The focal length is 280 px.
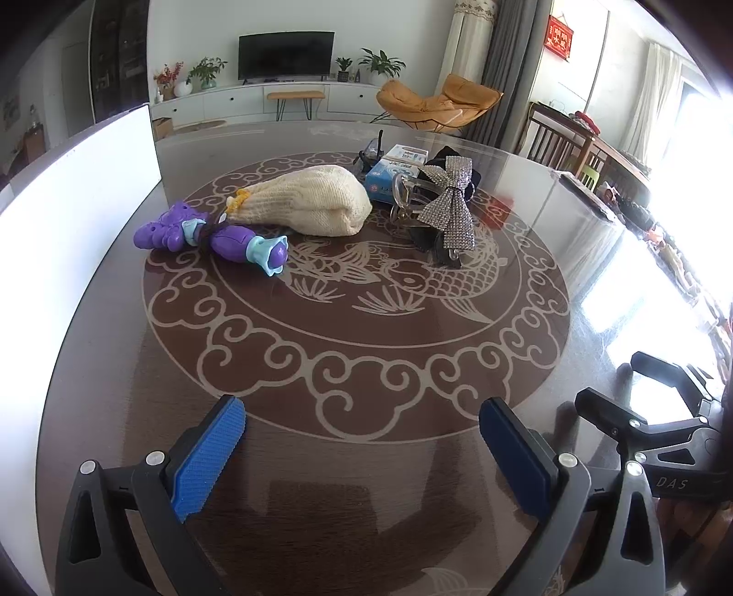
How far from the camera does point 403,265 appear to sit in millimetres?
189

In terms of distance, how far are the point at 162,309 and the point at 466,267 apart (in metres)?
0.211

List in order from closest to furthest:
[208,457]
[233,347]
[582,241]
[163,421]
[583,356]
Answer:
[208,457]
[163,421]
[233,347]
[583,356]
[582,241]

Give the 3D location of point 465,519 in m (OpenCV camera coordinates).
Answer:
(0.047, 0.089, 0.095)

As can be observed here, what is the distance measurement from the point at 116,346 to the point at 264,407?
4.09 inches

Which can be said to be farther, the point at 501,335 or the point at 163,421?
the point at 501,335

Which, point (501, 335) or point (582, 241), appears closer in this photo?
point (501, 335)

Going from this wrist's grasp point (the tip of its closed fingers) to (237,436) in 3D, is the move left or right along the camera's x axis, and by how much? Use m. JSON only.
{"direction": "left", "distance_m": 0.049}

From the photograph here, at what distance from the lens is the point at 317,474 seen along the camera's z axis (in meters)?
0.104

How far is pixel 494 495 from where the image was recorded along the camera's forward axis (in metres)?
0.102

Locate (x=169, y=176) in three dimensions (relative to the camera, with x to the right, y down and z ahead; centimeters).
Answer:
(-23.3, -17.5, 25.7)

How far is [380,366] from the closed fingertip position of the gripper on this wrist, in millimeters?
18

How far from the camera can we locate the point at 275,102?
1.945 meters

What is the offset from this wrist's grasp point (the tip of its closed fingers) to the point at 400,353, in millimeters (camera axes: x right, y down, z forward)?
(22, -16, 15)

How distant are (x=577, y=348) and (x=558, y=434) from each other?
0.078 metres

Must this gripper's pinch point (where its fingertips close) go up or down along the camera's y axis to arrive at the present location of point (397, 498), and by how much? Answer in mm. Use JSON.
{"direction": "down", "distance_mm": 41}

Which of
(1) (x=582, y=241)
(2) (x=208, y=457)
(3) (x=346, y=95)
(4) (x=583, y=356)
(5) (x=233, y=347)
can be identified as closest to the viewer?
(2) (x=208, y=457)

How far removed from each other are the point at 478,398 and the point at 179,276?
0.647 feet

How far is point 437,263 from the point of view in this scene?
0.196 m

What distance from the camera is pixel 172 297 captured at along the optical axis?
0.489ft

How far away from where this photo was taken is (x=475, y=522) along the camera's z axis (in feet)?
0.308

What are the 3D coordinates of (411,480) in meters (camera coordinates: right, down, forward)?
(0.023, 0.070, 0.106)

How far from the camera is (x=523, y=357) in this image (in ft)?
0.505

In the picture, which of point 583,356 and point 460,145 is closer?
point 583,356

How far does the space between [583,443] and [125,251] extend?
1.182ft

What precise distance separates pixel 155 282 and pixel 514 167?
58.5 centimetres

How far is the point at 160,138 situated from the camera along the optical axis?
5.633 ft
